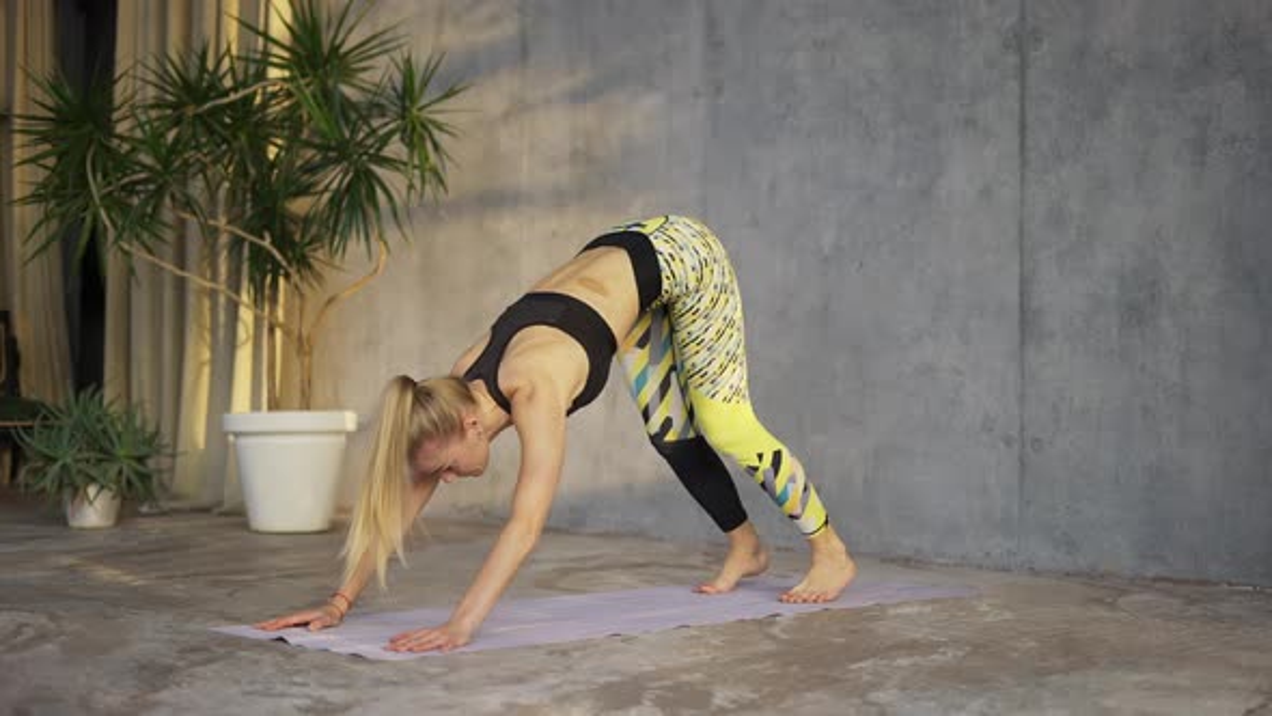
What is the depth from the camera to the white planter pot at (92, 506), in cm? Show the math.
Edge pixels: (64, 506), (121, 506)
True size parallel to the image plane ≈ 18.9 cm
Apparent size = 121 - 64 = 57 px
Focal length ≈ 1520 px
Depth = focal length * true size / apparent size = 1520 * 18.9 / 57 = 504.0 cm
